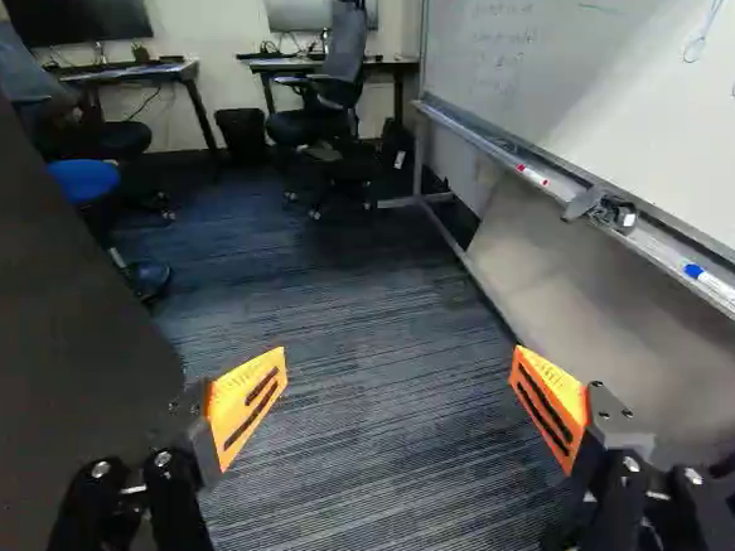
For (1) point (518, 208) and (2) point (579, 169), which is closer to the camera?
(2) point (579, 169)

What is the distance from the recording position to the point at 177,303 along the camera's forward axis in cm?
145.1

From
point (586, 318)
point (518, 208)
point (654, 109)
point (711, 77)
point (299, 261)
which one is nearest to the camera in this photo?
point (711, 77)

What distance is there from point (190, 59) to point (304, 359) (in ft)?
8.438

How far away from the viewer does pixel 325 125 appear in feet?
5.841

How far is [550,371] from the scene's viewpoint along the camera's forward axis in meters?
0.141

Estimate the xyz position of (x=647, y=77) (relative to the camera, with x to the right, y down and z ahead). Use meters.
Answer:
(0.547, -0.389, 0.546)

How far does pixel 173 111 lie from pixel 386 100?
1.811 metres

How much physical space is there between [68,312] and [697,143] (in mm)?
1259

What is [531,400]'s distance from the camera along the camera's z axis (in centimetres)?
15.0

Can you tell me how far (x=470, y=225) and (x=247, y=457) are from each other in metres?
1.593

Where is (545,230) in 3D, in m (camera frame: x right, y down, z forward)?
(0.652, -0.168, 1.060)

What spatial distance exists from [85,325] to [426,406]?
939mm

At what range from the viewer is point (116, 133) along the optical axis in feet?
5.821

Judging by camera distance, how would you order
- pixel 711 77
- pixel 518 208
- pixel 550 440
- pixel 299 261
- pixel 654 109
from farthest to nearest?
pixel 299 261 → pixel 518 208 → pixel 654 109 → pixel 711 77 → pixel 550 440

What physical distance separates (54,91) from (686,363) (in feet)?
9.461

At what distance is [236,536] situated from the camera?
2.533 feet

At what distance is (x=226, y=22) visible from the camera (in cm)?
232.9

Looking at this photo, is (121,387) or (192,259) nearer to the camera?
(121,387)

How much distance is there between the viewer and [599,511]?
0.266ft

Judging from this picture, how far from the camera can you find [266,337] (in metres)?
1.276

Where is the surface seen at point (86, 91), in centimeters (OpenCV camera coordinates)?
(-164.4, -107.9, 188.6)
